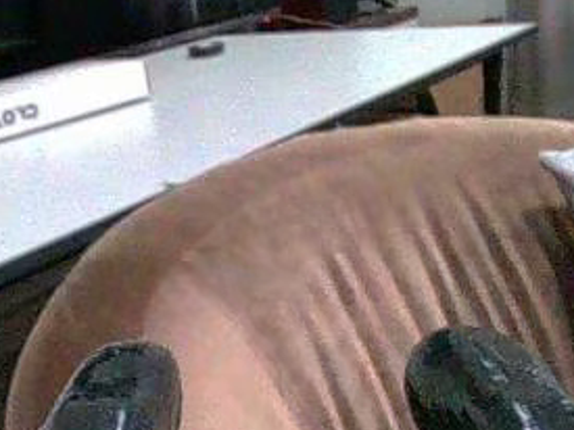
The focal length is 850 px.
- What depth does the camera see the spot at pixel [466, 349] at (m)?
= 0.087
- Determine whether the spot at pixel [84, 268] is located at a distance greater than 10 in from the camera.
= Yes
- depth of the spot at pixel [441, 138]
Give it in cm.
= 81.3
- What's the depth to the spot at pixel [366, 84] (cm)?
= 109.0
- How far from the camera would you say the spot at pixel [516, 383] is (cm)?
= 8.0
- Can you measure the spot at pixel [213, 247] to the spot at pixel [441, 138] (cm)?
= 27.8
